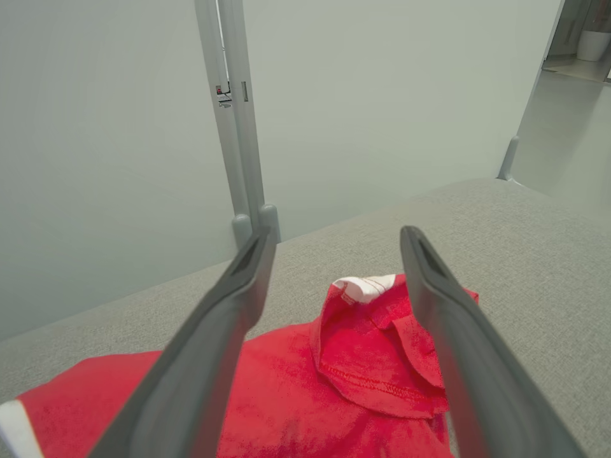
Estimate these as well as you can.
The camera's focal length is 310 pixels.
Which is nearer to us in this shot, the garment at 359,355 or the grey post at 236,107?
The garment
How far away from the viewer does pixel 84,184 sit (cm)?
47.8cm
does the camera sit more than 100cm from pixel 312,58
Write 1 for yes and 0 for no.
0
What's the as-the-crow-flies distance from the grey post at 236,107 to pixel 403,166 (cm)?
46.9cm
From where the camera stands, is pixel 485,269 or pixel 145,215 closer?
Pixel 485,269
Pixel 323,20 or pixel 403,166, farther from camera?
Pixel 403,166
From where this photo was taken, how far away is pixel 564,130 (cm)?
183.2cm
